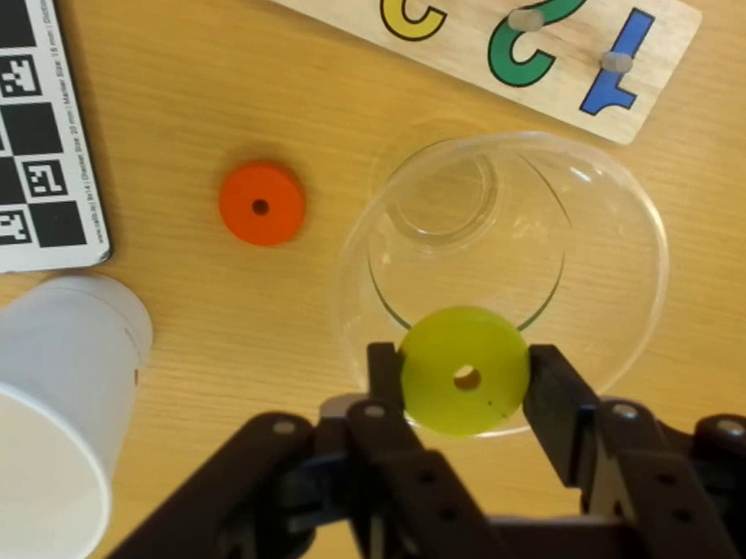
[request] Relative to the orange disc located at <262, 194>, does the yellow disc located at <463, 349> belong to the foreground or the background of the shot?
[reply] the foreground
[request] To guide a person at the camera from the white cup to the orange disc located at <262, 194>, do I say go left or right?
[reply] right
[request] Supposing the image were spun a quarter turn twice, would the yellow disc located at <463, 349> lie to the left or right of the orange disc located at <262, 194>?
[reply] left
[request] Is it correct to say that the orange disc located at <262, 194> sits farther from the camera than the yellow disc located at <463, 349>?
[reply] yes
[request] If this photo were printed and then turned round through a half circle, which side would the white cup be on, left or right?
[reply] right
